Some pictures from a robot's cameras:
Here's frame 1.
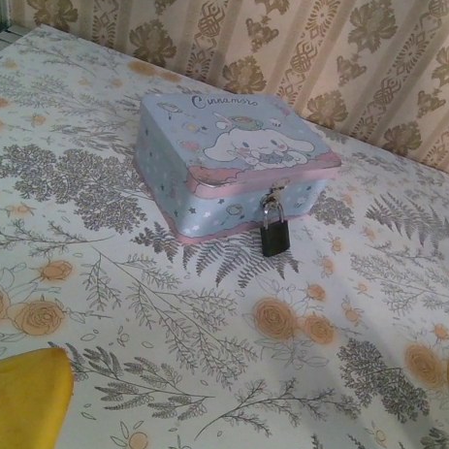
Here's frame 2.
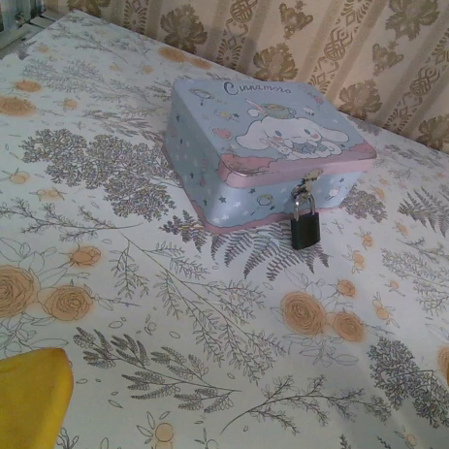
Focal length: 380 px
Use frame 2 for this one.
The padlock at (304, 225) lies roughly 26 centimetres from the fingertips.
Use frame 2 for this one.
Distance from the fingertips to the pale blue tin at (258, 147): 24 centimetres.
